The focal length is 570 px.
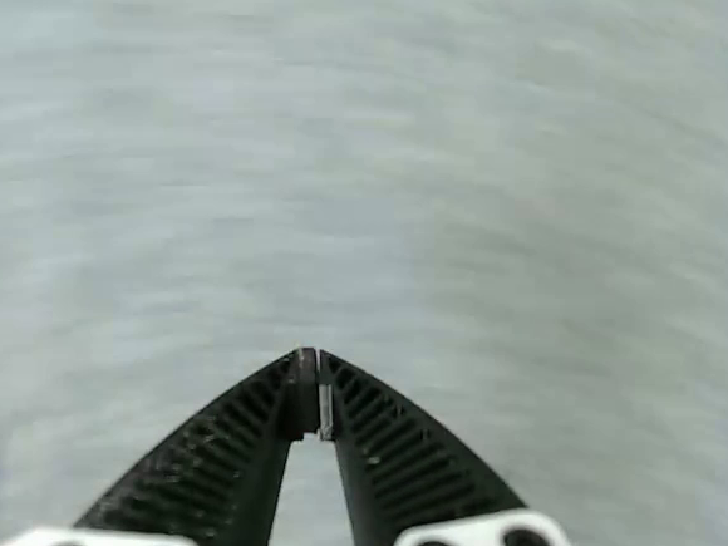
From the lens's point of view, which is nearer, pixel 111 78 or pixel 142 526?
pixel 142 526

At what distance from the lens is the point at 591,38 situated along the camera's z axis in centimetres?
27.5

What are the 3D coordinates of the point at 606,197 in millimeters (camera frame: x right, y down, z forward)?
(111, -35, 268)

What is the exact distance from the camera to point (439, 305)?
26.5cm

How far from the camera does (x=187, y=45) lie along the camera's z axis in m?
0.266

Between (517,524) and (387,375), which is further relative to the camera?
(387,375)

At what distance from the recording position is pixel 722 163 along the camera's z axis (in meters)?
0.276

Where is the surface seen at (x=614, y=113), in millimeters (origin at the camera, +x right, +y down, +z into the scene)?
(116, -74, 272)

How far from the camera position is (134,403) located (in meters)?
0.245

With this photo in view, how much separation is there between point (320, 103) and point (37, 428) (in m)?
0.192

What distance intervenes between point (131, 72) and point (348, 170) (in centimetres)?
11.1

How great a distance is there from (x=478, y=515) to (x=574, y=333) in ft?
0.654

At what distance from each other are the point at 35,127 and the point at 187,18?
8.7cm

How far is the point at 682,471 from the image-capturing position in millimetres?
262

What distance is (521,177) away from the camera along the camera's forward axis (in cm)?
26.9

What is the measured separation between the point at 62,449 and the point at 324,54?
213mm

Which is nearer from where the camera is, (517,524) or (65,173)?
(517,524)

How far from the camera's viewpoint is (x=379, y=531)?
81mm

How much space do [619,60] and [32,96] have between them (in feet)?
0.901

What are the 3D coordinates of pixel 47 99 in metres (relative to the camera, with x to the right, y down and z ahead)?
(-0.146, -0.080, 0.258)

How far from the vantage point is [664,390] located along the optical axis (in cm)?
26.4
